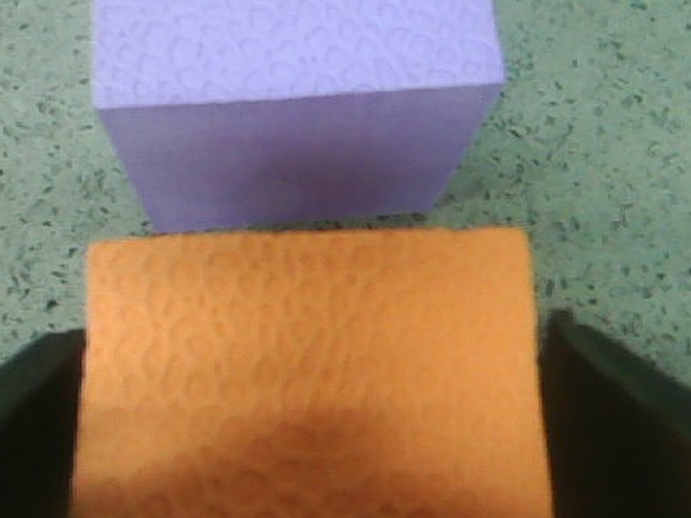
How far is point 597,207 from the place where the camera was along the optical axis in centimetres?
17.5

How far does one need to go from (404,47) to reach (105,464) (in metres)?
0.070

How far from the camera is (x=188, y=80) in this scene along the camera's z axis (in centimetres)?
11.2

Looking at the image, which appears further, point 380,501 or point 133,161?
point 133,161

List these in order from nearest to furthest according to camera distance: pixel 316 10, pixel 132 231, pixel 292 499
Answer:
pixel 292 499, pixel 316 10, pixel 132 231

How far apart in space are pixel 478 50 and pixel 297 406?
59 mm

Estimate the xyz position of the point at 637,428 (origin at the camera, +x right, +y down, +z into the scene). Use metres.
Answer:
(0.032, 0.019, 0.091)

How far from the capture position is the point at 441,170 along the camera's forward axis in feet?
0.486

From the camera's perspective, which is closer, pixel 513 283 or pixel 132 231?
pixel 513 283

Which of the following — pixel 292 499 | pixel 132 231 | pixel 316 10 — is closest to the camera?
pixel 292 499

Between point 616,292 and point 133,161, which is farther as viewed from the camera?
point 616,292

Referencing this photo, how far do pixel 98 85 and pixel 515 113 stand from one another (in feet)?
0.334

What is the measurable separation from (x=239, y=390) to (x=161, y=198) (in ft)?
0.200

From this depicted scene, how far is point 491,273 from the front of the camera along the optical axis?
0.345ft

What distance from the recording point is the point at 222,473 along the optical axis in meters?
0.093

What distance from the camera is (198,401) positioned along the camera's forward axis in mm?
95

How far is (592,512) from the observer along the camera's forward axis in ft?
0.336

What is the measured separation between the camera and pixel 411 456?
96mm

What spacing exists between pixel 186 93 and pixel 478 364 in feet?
0.181

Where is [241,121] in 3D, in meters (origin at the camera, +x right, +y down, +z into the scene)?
(-0.016, -0.021, 0.118)

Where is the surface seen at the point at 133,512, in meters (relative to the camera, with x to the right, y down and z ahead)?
(-0.024, 0.029, 0.091)

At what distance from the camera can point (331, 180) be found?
5.75 inches
